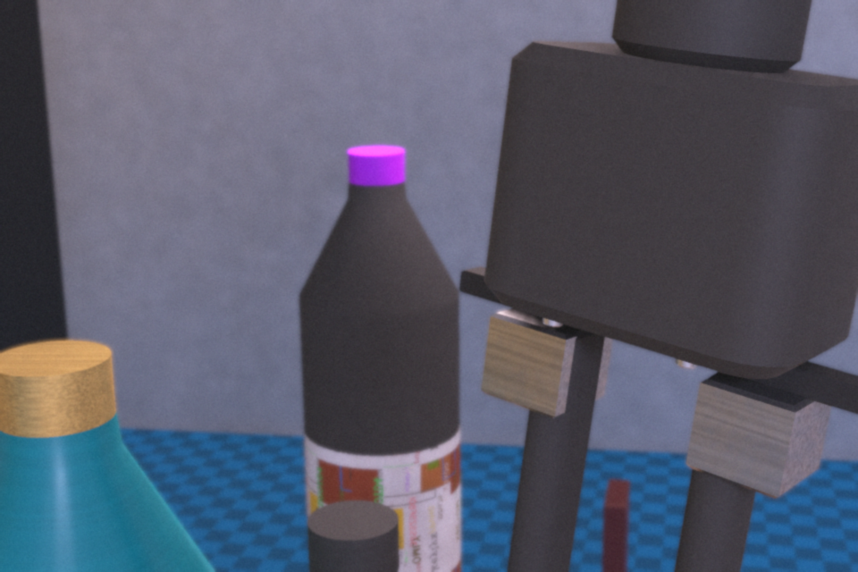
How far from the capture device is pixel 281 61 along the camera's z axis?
3.167 meters

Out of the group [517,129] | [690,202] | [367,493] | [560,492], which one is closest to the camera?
[690,202]

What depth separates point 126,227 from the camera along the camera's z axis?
334.5cm

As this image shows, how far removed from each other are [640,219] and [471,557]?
253.5cm

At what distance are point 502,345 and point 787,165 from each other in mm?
90

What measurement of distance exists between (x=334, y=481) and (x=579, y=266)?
418 mm

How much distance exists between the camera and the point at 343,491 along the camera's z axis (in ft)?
2.168

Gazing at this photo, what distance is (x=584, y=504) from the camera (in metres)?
2.974

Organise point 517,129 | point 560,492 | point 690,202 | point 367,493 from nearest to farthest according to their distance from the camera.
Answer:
point 690,202 < point 517,129 < point 560,492 < point 367,493

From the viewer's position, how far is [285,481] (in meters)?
3.128

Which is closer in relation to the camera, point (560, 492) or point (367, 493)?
point (560, 492)

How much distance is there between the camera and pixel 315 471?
26.51 inches

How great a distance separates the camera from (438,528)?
2.215ft

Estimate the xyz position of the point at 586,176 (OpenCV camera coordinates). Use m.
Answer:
(0.034, -0.024, 0.264)

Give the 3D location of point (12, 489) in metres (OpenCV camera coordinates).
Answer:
(-0.104, 0.051, 0.305)

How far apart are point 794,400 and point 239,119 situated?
120.11 inches

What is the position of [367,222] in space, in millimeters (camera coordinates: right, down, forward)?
(-32, -33, 643)

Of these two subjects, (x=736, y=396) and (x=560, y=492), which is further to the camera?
(x=560, y=492)

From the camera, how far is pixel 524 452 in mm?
307

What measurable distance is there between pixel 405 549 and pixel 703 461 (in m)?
0.414

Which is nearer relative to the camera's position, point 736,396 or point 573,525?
point 736,396

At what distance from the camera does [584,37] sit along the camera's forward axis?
304.1 cm

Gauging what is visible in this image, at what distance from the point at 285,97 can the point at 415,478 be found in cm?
262.5
